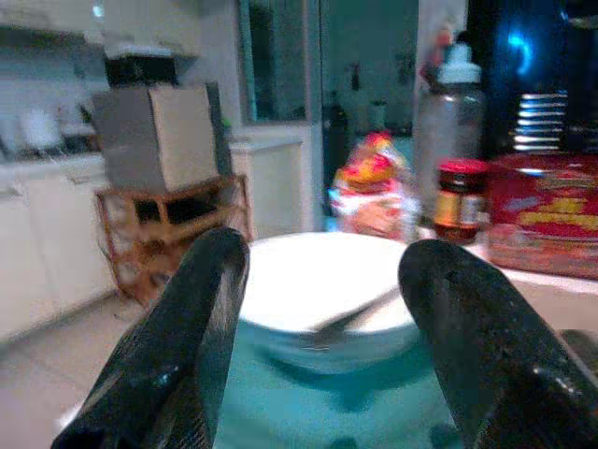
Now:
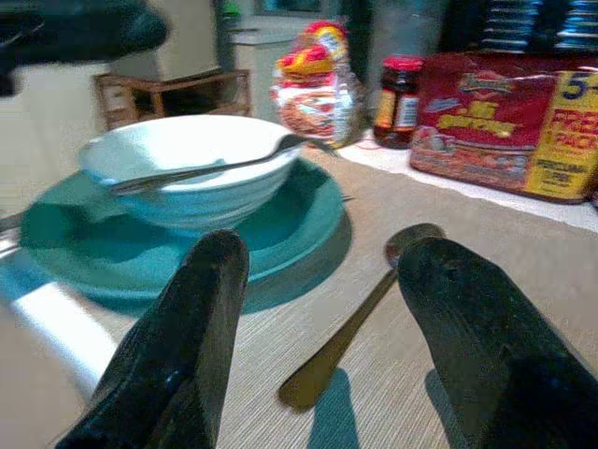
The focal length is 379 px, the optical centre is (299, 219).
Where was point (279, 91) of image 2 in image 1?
[345, 201]
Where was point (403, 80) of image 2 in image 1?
[461, 182]
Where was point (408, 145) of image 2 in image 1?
[474, 241]
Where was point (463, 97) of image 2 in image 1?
[546, 195]
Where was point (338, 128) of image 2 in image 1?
[406, 231]
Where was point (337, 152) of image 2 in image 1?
hidden
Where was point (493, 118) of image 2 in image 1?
[581, 212]
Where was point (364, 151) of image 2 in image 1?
hidden
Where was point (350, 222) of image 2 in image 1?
hidden
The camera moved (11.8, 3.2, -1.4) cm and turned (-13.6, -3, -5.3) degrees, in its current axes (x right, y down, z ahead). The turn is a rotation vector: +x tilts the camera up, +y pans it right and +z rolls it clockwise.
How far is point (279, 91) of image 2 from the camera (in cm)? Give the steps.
In image 1: (345, 201)
Lens distortion: small
With the camera's turn undone = (345, 201) rotated by (13.6, 3, 5.3) degrees = (373, 113)
Disparity in x = 373 - 279 = 94 px
Pixels from centre = 373 - 299 = 74 px
Depth = (focal length · move right - pixels from centre · move ahead) / disparity = (379 · 11.8 - 74 · (-1.4)) / 94 = (4472.2 - (-103.6)) / 94 = 4575.8 / 94 = 48.7 cm
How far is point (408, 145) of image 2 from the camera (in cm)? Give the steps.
In image 1: (474, 241)
Lens distortion: small
With the camera's turn undone = (474, 241) rotated by (13.6, 3, 5.3) degrees = (502, 168)
Disparity in x = 502 - 408 = 94 px
Pixels from centre = 502 - 299 = 203 px
Depth = (focal length · move right - pixels from centre · move ahead) / disparity = (379 · 11.8 - 203 · (-1.4)) / 94 = (4472.2 - (-284.2)) / 94 = 4756.4 / 94 = 50.6 cm
